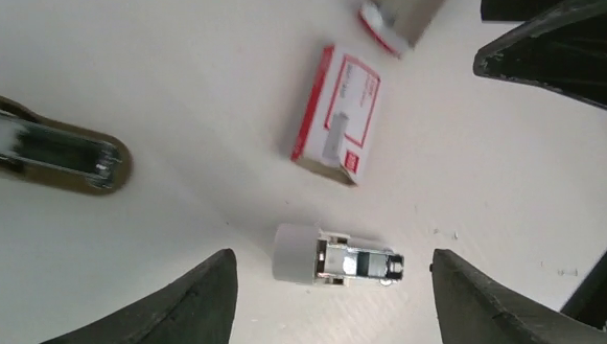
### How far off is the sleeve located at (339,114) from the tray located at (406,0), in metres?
They're about 0.097 metres apart.

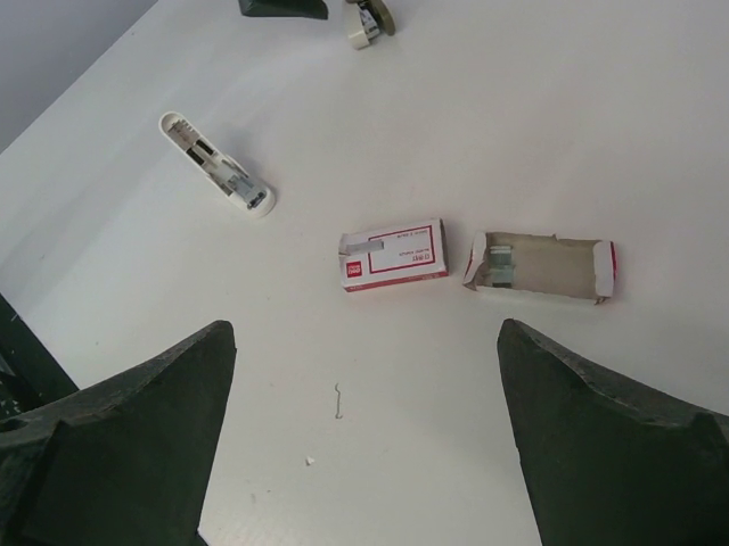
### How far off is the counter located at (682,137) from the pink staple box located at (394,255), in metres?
They're about 0.192 metres apart.

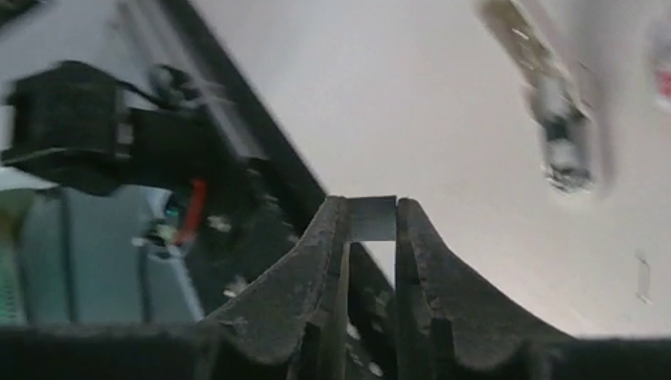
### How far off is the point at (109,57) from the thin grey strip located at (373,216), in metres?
They're about 0.667 metres apart.

